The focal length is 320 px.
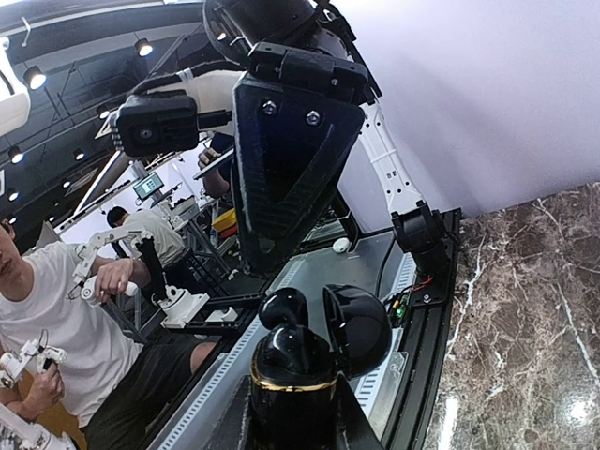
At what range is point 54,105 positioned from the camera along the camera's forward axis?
336.4 cm

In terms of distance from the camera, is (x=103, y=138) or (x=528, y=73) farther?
(x=103, y=138)

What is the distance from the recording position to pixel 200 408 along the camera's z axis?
58.4 cm

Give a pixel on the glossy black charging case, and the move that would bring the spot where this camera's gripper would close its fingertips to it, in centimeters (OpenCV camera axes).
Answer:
[286, 375], offset (-0.2, -1.7, -2.3)

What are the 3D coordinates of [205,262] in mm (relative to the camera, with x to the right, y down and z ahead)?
(-937, 409, 3428)

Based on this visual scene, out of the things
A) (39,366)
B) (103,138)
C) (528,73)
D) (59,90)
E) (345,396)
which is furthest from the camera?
(103,138)

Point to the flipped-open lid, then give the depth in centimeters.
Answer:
(356, 328), 8.9 centimeters

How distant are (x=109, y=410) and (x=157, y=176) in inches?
127.21

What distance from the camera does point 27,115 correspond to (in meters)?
0.286

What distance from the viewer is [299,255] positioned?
3.290 feet

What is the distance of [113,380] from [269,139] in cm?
99.9

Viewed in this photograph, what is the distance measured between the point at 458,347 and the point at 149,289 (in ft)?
2.845

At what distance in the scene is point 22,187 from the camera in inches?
143.36

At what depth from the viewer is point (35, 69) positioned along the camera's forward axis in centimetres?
200.7

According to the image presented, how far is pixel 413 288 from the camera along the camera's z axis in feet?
1.820

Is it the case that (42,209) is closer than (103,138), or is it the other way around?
(42,209)

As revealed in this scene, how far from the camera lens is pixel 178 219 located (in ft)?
10.496

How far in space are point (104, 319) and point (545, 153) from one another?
50.27 inches

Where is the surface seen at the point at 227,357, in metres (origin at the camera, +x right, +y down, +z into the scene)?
(-0.151, 0.312, 0.708)
